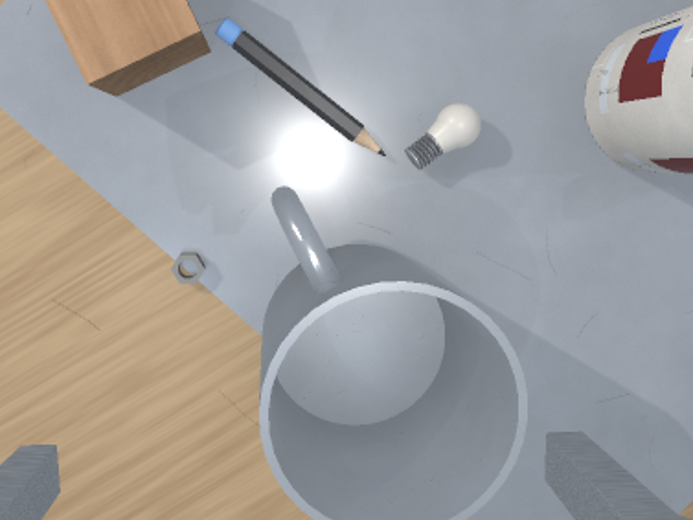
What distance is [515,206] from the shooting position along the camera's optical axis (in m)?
0.30

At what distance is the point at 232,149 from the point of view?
28.1 cm

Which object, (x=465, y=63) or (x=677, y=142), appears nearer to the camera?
(x=677, y=142)

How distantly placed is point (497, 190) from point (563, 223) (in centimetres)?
3.5

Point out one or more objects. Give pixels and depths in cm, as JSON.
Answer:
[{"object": "mug", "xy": [383, 390], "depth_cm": 30.2}, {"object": "bulb", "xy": [445, 135], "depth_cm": 27.5}, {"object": "pencil", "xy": [296, 85], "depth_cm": 27.2}, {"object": "block", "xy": [120, 6], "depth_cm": 22.4}, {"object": "nut", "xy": [188, 278], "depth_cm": 28.2}]

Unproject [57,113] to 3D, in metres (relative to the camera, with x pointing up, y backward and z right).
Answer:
(0.064, -0.270, -0.126)

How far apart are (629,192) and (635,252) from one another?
0.03 metres

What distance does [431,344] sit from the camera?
30.2 centimetres

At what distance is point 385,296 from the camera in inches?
11.64

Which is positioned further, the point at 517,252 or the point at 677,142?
the point at 517,252

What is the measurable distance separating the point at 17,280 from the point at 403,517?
0.632 feet

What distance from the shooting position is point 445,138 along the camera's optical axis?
0.28m

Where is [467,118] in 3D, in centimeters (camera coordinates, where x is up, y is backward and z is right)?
(6.0, -27.3, 5.1)

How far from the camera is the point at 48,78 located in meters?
0.27

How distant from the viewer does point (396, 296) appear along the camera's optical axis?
0.30m

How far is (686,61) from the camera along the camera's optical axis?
224 millimetres

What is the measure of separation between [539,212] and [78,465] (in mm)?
245
